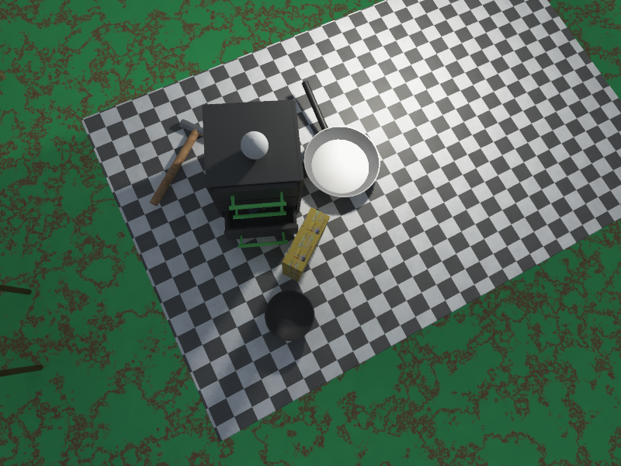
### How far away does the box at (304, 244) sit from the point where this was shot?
approximately 1.02 metres

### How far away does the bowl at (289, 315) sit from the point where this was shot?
approximately 1.18 metres

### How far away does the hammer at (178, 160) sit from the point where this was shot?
approximately 1.25 metres

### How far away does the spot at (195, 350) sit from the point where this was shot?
approximately 1.14 metres

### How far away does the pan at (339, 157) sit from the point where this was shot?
approximately 1.31 metres

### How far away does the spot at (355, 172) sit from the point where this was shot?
approximately 1.30 metres

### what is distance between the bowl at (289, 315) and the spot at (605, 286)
approximately 2.02 metres

